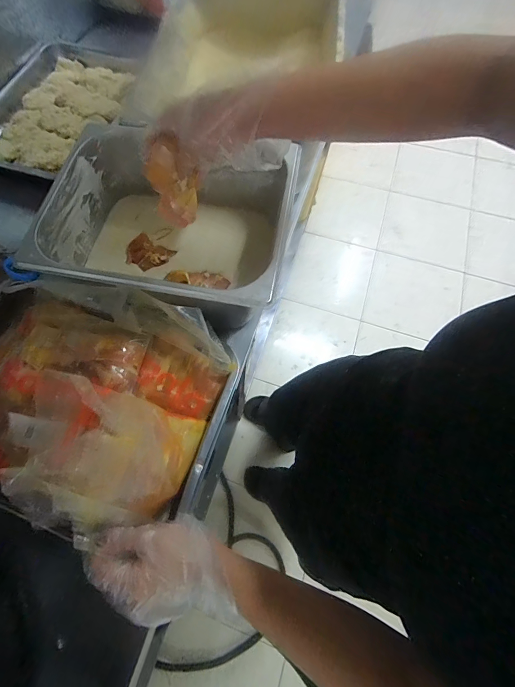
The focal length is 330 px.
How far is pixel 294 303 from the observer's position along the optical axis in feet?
4.669

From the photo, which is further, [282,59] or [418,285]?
[418,285]

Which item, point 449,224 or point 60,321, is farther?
point 449,224

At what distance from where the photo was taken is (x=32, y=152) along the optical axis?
0.556m

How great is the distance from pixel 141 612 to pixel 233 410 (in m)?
0.804

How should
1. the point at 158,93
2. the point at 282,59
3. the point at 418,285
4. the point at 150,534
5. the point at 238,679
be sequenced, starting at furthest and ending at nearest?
the point at 418,285 → the point at 238,679 → the point at 282,59 → the point at 158,93 → the point at 150,534

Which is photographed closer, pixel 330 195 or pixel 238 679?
pixel 238 679

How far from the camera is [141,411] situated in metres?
0.361

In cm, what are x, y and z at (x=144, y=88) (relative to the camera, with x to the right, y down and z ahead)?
(-20.8, -46.3, 56.9)

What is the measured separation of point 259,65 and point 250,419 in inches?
41.19

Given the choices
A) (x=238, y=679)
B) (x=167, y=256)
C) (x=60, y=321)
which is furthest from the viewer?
(x=238, y=679)

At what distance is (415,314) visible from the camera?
1474 millimetres

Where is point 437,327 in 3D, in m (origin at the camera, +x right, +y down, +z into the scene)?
(0.728, -0.069, 1.458)

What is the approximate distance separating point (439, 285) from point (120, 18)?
4.790 ft

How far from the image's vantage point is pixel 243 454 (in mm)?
1197

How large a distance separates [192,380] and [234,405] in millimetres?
696

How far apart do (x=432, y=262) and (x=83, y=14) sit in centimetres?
150.8

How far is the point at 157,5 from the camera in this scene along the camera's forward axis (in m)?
0.781

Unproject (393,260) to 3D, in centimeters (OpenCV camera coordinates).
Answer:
(59.2, -37.2, 155.3)

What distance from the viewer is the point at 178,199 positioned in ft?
1.250

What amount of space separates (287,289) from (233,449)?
2.260 feet

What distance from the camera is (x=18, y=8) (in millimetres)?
626

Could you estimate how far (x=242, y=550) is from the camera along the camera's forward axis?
40.69 inches
